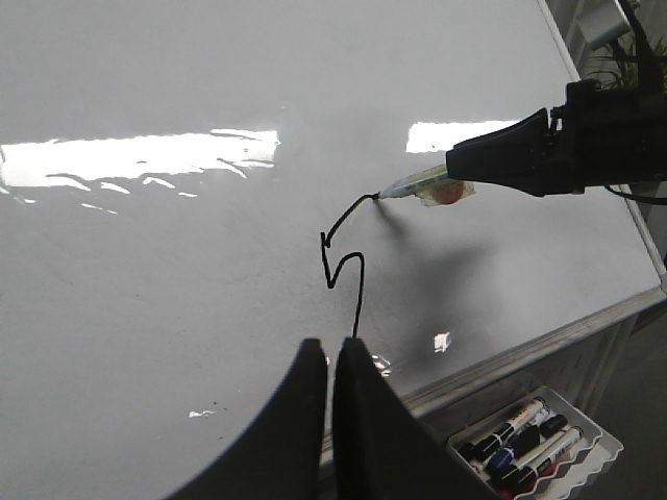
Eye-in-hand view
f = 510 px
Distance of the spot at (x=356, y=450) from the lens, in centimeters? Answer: 7.3 centimeters.
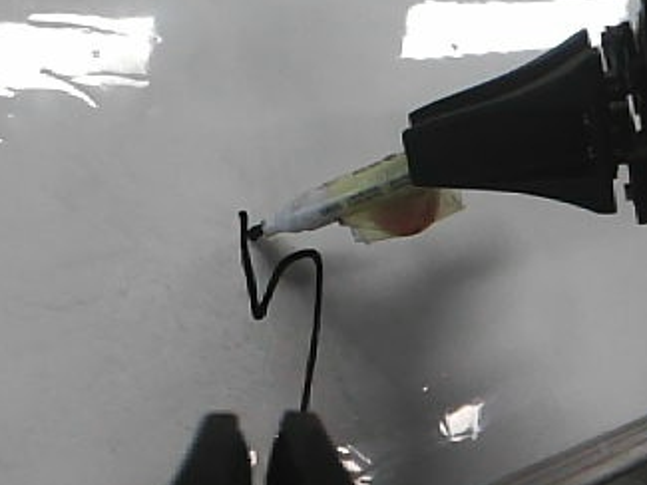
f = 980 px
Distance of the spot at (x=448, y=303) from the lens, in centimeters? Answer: 44.2 centimeters.
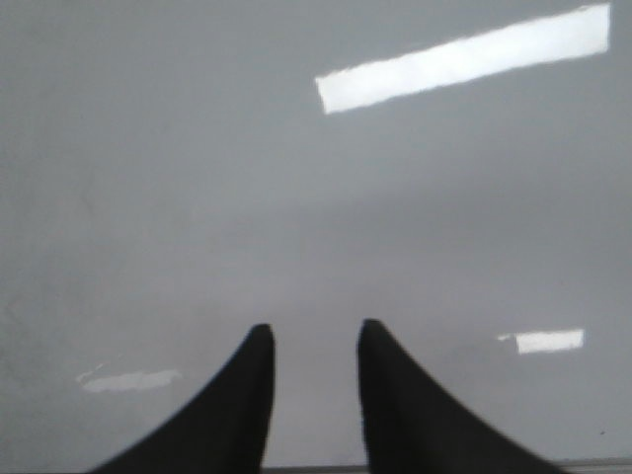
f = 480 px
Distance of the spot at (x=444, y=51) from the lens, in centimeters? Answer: 27.4 centimeters.
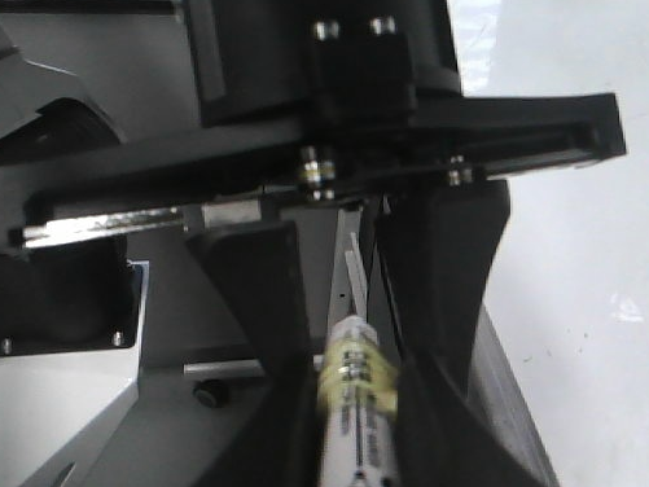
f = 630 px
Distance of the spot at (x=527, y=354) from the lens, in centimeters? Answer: 32.3 centimeters.
